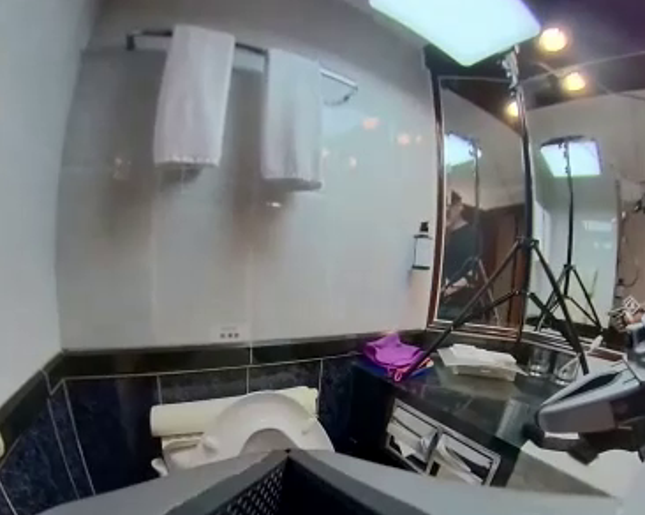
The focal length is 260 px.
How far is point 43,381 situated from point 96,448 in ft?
0.93

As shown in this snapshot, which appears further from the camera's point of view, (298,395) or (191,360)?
(298,395)

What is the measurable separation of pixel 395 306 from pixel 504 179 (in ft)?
3.29

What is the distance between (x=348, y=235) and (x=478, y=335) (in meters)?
0.64

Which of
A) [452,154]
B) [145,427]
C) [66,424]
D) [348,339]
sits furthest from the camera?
[452,154]

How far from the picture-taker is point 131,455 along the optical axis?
1.478ft

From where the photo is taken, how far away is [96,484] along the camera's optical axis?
1.259 feet

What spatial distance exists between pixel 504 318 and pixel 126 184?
4.224ft

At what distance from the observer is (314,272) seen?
741 millimetres

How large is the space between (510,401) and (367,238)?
0.61 meters

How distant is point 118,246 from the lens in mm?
486

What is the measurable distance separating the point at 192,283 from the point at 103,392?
34.7 centimetres

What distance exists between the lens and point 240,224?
2.076ft

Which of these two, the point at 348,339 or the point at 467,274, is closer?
the point at 348,339

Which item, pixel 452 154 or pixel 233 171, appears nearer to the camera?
pixel 233 171

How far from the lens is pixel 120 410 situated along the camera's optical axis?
45.5 centimetres

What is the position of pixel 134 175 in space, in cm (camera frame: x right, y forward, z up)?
(-40.2, 50.7, 20.0)

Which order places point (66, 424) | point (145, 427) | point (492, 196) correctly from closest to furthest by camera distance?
point (66, 424) < point (145, 427) < point (492, 196)

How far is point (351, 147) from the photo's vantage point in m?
0.81

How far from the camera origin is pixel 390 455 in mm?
635

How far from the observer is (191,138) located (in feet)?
1.60

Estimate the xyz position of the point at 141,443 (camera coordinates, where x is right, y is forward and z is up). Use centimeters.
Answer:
(-45.3, 47.1, -45.9)

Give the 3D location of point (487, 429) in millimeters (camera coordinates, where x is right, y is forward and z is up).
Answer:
(361, 450, -337)
